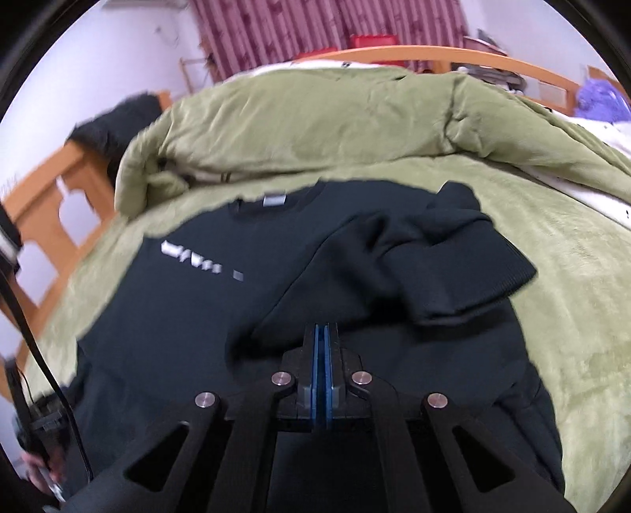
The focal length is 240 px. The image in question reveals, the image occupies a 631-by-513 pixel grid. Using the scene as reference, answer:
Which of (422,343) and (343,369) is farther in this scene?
(422,343)

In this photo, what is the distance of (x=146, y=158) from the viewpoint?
0.473 metres

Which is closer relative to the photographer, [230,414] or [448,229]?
[230,414]

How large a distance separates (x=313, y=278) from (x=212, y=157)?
0.474 m

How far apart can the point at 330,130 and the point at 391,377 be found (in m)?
0.443

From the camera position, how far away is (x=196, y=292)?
0.828 feet

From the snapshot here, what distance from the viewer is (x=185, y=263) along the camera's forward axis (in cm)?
29.5

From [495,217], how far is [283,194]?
316mm

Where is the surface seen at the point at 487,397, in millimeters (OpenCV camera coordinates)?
(106, 82, 111)

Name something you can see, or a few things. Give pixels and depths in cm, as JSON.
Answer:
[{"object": "sleeve cuff", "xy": [485, 284], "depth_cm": 12.8}, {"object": "white chest lettering", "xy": [193, 257], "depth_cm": 30.4}, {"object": "bunched green duvet", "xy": [315, 126], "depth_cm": 42.8}]

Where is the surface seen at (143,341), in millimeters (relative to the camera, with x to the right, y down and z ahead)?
(-203, 83, 215)

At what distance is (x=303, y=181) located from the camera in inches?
16.25

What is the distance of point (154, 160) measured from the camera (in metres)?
0.501

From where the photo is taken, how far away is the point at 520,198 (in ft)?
0.838

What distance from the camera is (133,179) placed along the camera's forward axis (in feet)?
1.587

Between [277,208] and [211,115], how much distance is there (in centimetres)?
34.8

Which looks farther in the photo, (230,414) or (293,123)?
(293,123)

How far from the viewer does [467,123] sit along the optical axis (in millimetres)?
327
